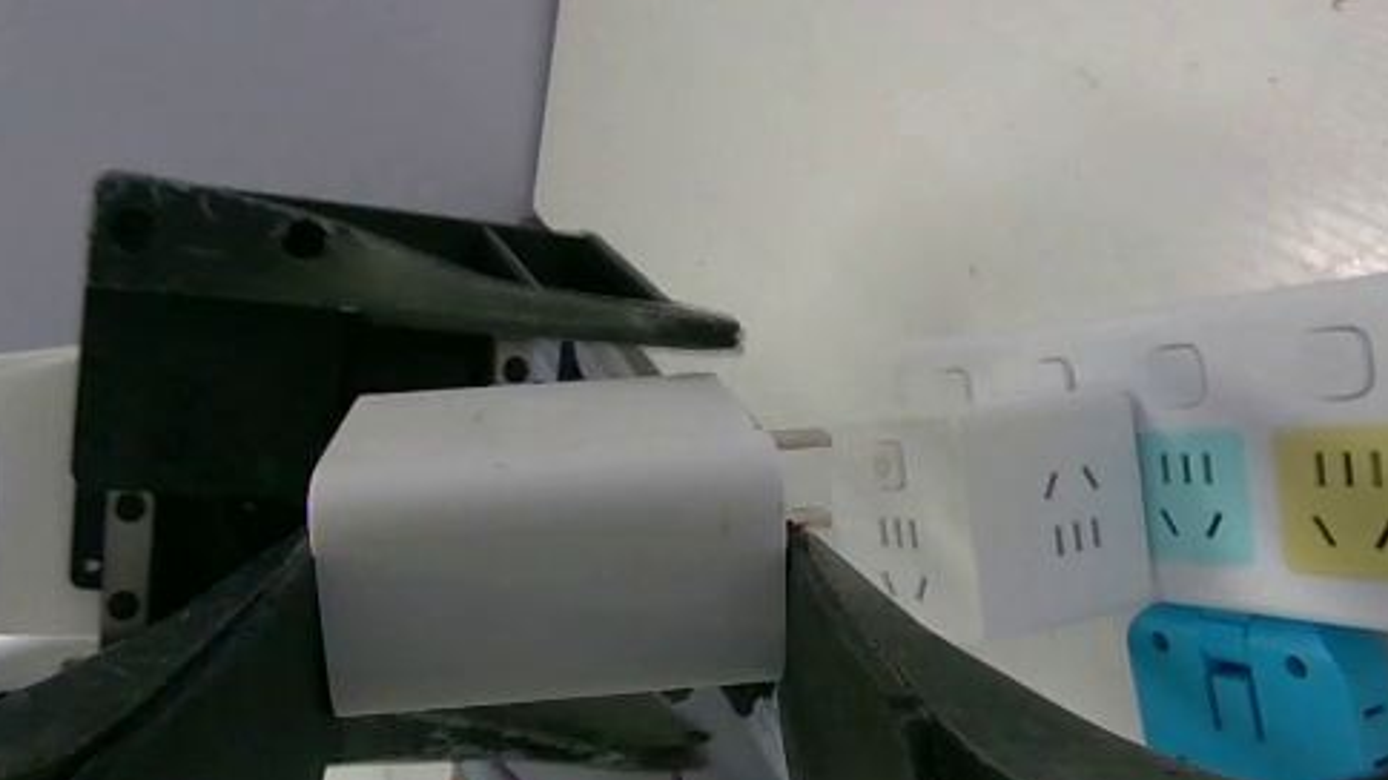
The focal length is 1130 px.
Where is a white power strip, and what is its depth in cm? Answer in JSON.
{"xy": [1314, 422], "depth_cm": 25.5}
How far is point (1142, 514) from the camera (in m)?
0.297
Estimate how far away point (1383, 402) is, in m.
0.240
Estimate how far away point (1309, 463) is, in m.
0.256
